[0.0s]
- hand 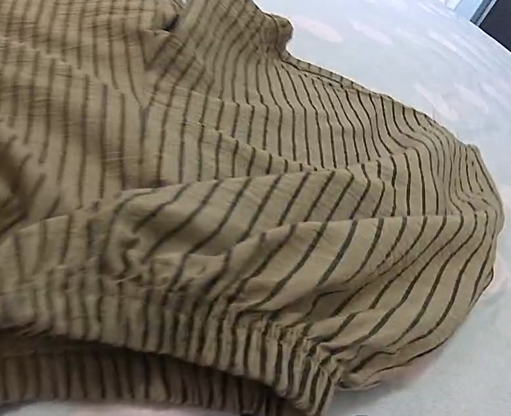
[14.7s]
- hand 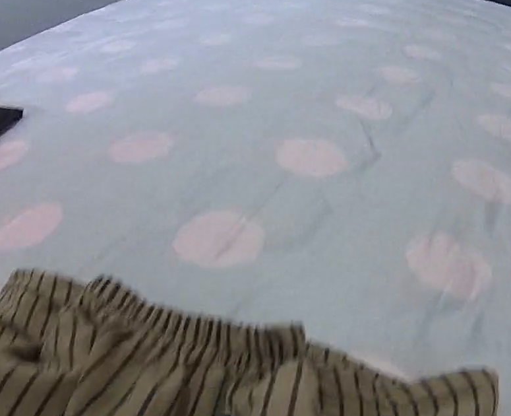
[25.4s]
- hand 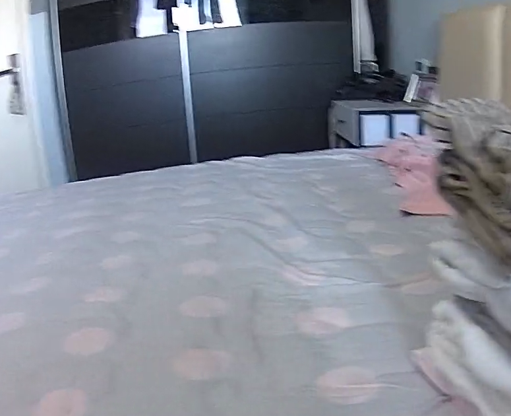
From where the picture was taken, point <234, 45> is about 244 centimeters away.
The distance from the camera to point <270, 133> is 256 centimeters.
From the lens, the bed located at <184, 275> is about 81 centimeters away.
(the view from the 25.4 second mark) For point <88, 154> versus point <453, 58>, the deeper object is point <88, 154>.
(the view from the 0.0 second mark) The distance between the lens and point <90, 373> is 15 centimeters.
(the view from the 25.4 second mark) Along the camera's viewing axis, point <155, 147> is 255 centimeters out.
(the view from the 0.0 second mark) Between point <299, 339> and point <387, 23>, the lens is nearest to point <299, 339>.
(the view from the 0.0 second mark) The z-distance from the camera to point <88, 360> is 15 centimeters.
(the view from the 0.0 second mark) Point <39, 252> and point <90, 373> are 5 centimeters apart.
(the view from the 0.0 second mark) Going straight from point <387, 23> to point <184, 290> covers 73 centimeters.
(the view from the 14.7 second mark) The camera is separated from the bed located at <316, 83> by 63 centimeters.
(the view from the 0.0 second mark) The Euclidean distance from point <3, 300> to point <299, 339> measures 10 centimeters.
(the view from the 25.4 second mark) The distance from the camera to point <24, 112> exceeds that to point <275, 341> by 180 centimeters.
